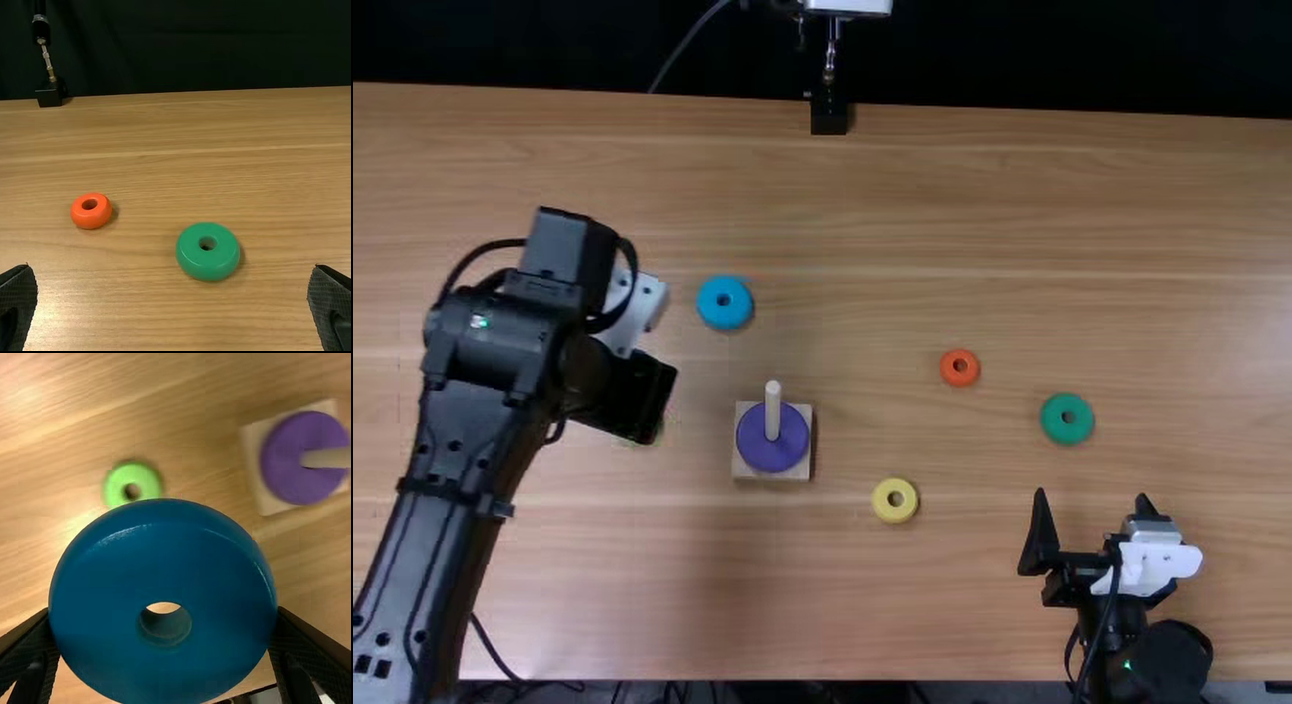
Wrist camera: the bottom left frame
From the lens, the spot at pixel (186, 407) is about 10.2 in away.
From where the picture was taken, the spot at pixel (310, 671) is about 2.4 in away.
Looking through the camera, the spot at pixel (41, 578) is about 11.1 in away.
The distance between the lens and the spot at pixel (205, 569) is 2.8 in.
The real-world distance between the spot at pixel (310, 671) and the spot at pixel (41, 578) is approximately 10.9 in.
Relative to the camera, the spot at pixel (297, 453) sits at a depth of 9.4 in.
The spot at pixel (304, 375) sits 10.4 in from the camera.
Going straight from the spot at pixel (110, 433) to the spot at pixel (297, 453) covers 6.4 in.
